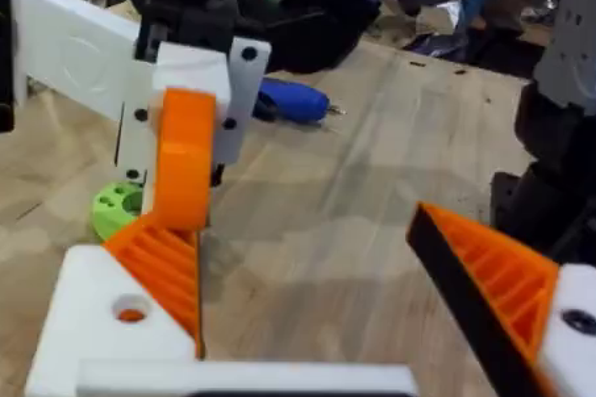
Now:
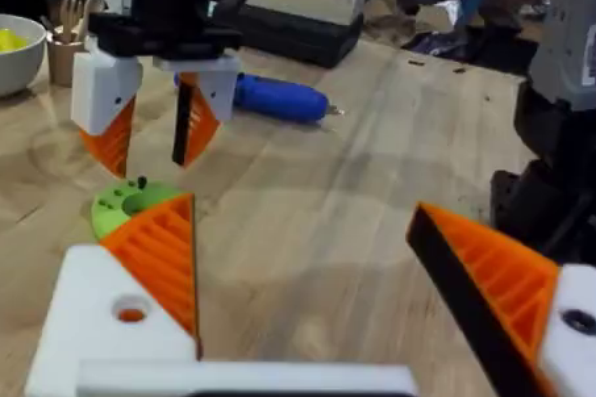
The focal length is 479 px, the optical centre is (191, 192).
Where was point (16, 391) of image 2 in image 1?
[16, 389]
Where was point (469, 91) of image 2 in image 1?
[470, 92]
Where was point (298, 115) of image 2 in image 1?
[300, 114]
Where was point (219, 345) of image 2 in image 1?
[218, 345]
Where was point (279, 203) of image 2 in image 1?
[280, 202]
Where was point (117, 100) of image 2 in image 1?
moved
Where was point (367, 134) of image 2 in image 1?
[368, 135]
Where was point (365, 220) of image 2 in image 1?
[365, 220]
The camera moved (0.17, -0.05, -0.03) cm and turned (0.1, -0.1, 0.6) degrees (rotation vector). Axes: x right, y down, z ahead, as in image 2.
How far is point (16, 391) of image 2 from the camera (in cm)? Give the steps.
Same point in image 1: (16, 389)
Lens distortion: small
Corrected for the turn = (16, 389) rotated by (-0.1, 0.1, -0.6) degrees = (19, 392)
Shift in x = 19 - 16 = 3 px, too small to triangulate
Depth: about 29.7 cm
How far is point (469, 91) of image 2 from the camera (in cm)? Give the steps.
Same point in image 1: (470, 92)
Lens distortion: small
Corrected for the turn = (470, 92) rotated by (-0.1, 0.1, -0.6) degrees = (470, 90)
Shift in x = 470 - 469 = 1 px, too small to triangulate
Depth: about 75.8 cm
